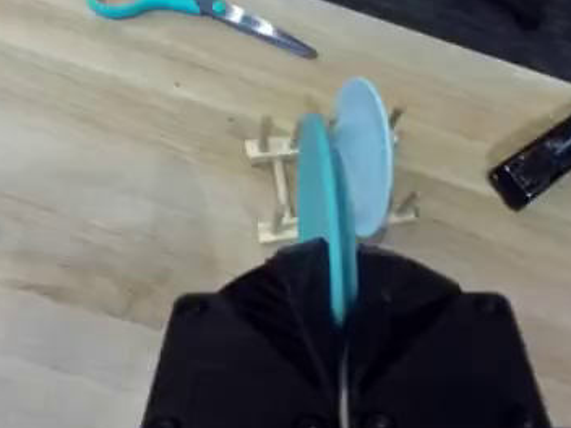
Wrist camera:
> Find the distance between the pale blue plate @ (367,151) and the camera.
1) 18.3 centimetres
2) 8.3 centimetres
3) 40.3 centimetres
3)
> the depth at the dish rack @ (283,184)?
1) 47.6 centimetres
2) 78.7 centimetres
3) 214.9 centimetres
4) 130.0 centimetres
1)
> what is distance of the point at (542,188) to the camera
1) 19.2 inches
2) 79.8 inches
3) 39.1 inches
1)
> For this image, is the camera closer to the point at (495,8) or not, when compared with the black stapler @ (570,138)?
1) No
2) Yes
1)
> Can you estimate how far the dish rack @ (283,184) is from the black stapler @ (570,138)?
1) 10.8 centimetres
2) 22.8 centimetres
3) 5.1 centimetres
2)
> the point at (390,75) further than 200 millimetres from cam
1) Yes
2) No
1)
